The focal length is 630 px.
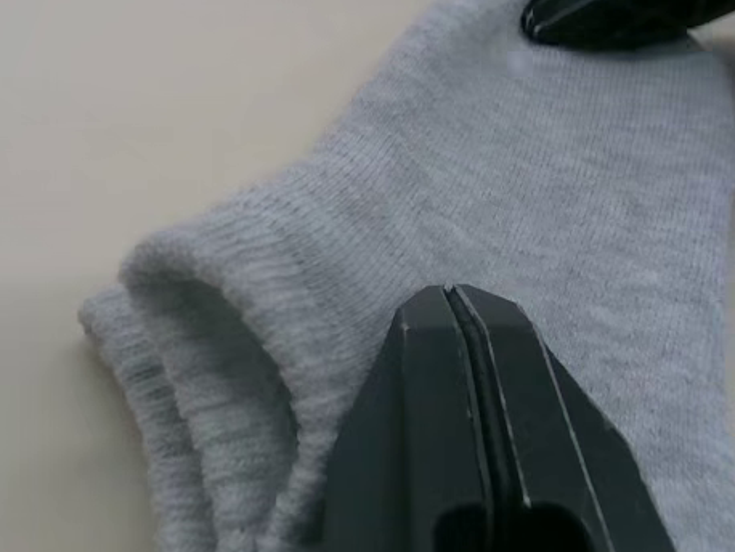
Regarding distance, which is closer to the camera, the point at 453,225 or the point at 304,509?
the point at 304,509

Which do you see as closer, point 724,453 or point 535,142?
point 724,453

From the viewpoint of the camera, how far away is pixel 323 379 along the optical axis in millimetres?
78

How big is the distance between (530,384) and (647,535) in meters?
0.02

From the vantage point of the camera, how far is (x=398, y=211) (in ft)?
0.34

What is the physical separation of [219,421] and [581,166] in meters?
0.09

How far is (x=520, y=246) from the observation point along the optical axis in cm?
11.3

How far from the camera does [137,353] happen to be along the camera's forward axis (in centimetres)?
8.6

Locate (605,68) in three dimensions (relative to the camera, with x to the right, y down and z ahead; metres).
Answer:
(0.059, -0.051, 0.153)

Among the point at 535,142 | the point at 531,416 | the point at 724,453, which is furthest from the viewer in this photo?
the point at 535,142

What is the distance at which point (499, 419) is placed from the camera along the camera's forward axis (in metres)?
0.06

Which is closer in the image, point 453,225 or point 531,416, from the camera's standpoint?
point 531,416

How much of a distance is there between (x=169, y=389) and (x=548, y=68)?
11.7cm

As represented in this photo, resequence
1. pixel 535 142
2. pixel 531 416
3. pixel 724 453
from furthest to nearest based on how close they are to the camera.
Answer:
pixel 535 142, pixel 724 453, pixel 531 416

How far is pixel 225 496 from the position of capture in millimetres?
76

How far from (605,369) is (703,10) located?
0.12 metres

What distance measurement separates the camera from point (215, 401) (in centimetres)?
8.1

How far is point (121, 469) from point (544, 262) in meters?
0.08

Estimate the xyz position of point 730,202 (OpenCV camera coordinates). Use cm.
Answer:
(7.8, -1.6, 13.3)

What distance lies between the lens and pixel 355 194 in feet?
0.33

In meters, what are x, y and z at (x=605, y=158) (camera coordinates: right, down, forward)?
(0.051, -0.025, 0.133)

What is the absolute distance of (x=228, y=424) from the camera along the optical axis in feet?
0.26

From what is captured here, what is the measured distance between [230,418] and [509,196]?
0.225 ft
